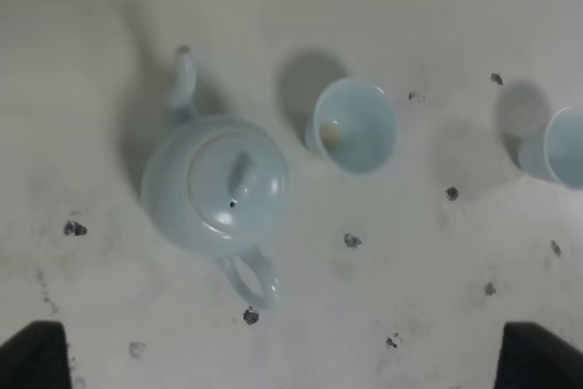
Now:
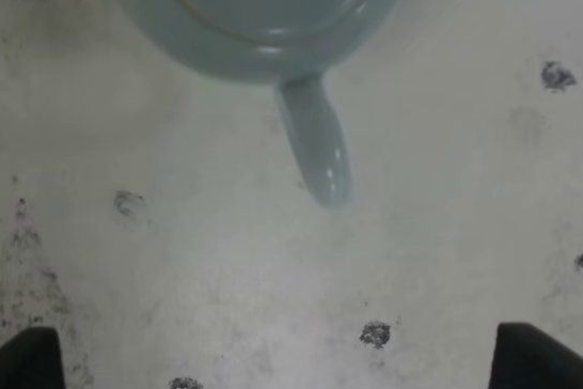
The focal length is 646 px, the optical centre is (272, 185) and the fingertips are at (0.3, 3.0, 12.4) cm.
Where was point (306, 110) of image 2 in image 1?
[254, 263]
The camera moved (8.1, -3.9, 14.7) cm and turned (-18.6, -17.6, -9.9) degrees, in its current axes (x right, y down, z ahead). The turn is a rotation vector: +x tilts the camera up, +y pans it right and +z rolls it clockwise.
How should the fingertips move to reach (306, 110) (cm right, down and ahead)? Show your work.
Same point in image 1: (254, 263)
Lens distortion: small
Corrected for the turn = (254, 263) rotated by (18.6, 17.6, 9.9) degrees = (464, 63)
Disparity in x = 464 - 306 = 158 px
Pixels from centre = 464 - 272 = 192 px
Depth = (focal length * move right - pixels from centre * move ahead) / disparity = (646 * 8.1 - 192 * 14.7) / 158 = (5232.6 - 2822.4) / 158 = 2410.2 / 158 = 15.3 cm
Right of the camera = (x - centre x) * depth / focal length = (306 - 272) * 15.3 / 646 = 0.8 cm
Down from the camera = (y - centre y) * depth / focal length = (110 - 185) * 15.3 / 646 = -1.8 cm
From the fingertips = (right, down, depth) - fingertips = (0.8, -1.8, 15.3) - (0.3, 3.0, 12.4) = (0.5, -4.8, 2.9) cm
Between the fingers? no
